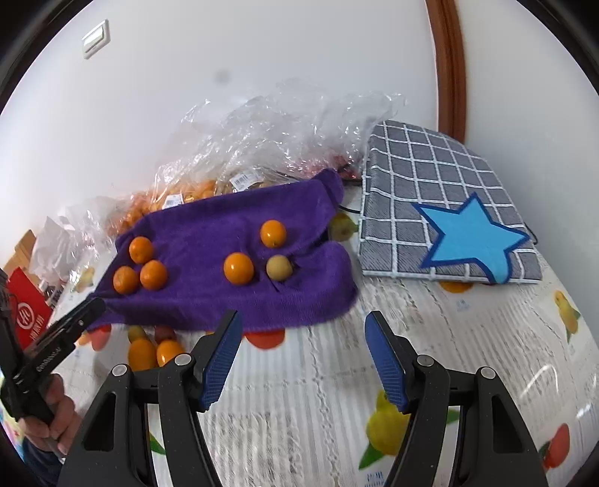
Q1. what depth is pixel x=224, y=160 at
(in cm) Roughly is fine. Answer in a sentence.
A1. Measured from the camera, pixel x=224, y=160 is 40cm away.

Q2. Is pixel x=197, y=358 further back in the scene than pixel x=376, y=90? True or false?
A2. False

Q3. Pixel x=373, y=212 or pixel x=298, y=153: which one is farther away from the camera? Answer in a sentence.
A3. Comparing how far pixel x=373, y=212 and pixel x=298, y=153 are from the camera, the farther is pixel x=298, y=153.

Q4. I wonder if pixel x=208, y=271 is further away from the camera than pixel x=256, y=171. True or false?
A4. False

